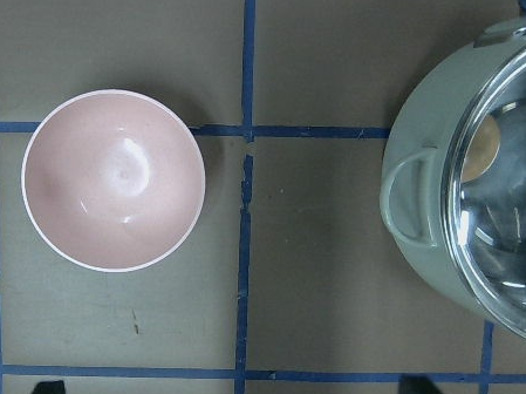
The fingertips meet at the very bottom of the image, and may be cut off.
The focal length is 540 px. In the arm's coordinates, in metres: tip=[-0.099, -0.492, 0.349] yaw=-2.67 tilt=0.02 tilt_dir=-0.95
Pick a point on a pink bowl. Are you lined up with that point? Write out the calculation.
Pink bowl: at (114, 181)
Going straight down, the gripper lands at: (203, 224)
Offset right in the picture ≈ -0.082 m
Offset up in the picture ≈ 0.044 m
Picture right, in the arm's axes = (cos(yaw), sin(yaw)) = (cos(-2.67), sin(-2.67)) = (-0.891, -0.454)
Picture up, in the arm's axes = (-sin(yaw), cos(yaw)) = (0.454, -0.891)
Move = offset right × picture right + offset up × picture up = -0.082 × (-0.891, -0.454) + 0.044 × (0.454, -0.891) = (0.093, -0.002) m
New position = tip + move = (-0.099, -0.492) + (0.093, -0.002) = (-0.006, -0.494) m
Length of the move = √(0.093² + (-0.002)²) = 0.093 m
Lined up (within 0.02 m)? 0.093 ≥ 0.02, so no
